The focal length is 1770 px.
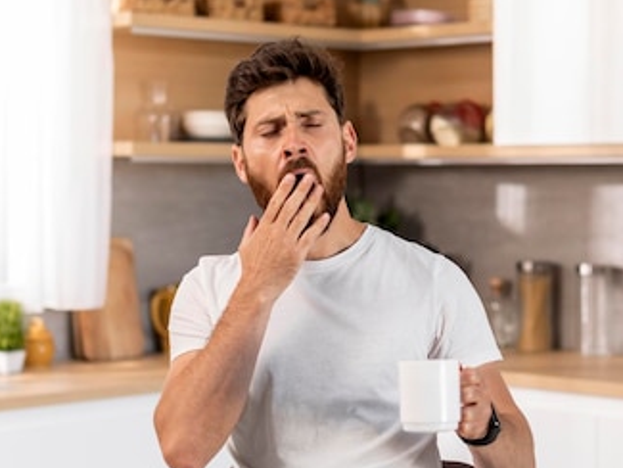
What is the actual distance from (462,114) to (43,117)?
126 centimetres

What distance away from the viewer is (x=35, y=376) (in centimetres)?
465

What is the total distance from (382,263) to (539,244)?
8.12 feet

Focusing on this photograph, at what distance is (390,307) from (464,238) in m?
2.69

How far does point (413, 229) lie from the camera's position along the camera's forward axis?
5.75 meters

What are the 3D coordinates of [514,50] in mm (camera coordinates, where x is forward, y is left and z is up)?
(4955, -571, 515)

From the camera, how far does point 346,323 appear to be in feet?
9.53

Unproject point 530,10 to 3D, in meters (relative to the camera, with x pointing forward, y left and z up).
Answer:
(4.92, -0.61, 0.62)

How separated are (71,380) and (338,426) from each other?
73.0 inches

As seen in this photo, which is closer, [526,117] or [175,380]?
[175,380]

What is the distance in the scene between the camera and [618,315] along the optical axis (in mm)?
5158

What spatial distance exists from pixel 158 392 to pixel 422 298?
5.79 ft

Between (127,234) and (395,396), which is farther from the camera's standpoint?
(127,234)

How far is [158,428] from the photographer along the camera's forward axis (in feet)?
9.26

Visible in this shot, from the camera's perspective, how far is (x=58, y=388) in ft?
14.4

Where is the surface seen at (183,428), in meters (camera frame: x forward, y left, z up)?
(2.77, 0.20, -0.30)

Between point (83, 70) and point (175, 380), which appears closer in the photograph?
point (175, 380)

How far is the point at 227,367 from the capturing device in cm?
276

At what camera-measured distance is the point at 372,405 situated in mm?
2843

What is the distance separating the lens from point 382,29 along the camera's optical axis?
5.48 metres

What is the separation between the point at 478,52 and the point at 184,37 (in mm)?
929
